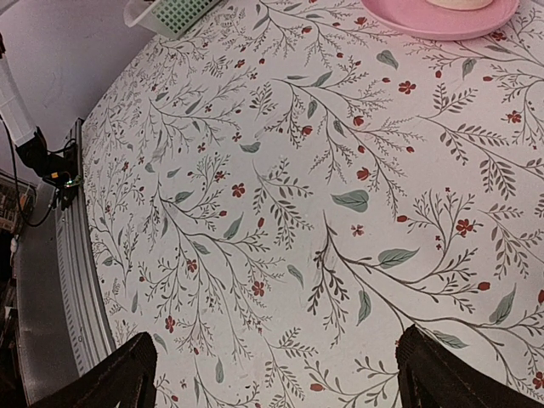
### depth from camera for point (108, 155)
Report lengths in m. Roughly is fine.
0.49 m

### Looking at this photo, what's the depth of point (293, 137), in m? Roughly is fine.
0.29 m

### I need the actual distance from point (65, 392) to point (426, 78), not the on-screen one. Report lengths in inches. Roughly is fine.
13 in

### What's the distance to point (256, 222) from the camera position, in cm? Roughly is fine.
28 cm

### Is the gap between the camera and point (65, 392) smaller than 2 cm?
no

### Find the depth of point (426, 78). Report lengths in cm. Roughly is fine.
24 cm

